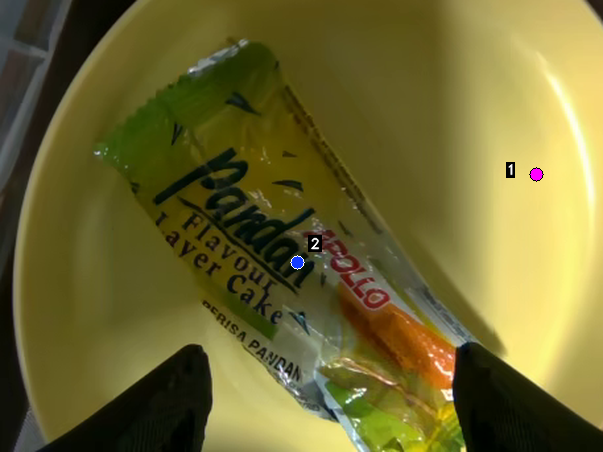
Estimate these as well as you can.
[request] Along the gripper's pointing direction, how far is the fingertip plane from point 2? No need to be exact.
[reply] 1 inch.
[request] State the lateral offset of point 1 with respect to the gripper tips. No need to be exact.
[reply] 3 inches to the right.
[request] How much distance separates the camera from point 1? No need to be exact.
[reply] 6 inches.
